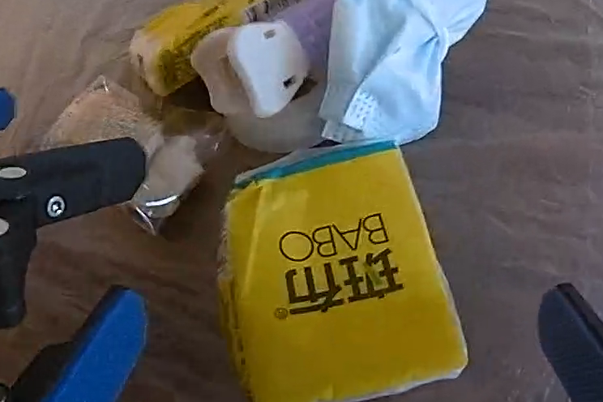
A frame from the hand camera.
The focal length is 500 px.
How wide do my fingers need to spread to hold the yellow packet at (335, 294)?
Measured across, the yellow packet at (335, 294) comes to 6.1 centimeters.
